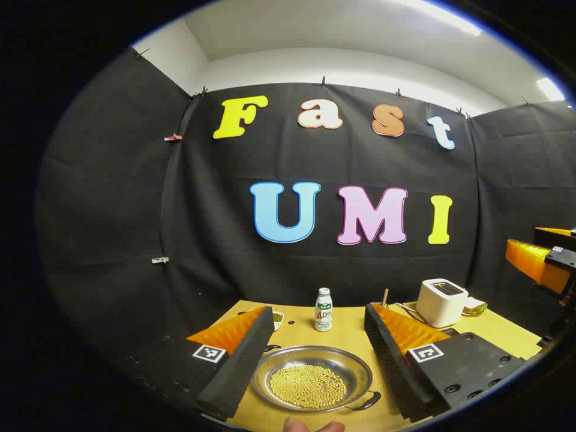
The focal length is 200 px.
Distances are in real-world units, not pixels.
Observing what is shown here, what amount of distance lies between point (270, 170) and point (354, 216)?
47.5cm

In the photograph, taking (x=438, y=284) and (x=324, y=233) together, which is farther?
(x=324, y=233)

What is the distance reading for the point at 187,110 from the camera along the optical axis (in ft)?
3.16

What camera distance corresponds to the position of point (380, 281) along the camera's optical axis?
0.82 m

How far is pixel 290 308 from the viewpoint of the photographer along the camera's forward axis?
0.80 m

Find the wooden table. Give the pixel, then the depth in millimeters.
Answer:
[349, 330], 568 millimeters

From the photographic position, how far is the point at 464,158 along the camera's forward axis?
2.536 feet

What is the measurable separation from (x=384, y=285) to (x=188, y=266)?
1.03 metres

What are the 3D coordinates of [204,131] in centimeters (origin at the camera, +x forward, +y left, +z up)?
(96.3, 51.1, 56.1)

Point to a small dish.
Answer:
[277, 318]

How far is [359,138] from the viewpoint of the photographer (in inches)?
34.27

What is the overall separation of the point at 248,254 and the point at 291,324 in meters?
0.42

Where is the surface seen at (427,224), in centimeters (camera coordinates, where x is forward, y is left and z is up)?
(80.8, -71.9, -4.9)

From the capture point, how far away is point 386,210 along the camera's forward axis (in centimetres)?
84.1

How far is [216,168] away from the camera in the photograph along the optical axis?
0.94 m

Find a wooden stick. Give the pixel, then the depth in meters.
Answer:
(384, 298), 0.612 meters

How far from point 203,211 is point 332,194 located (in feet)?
2.16

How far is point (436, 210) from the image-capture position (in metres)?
0.80

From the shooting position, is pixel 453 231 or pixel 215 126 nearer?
pixel 453 231

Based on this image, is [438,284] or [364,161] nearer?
[438,284]
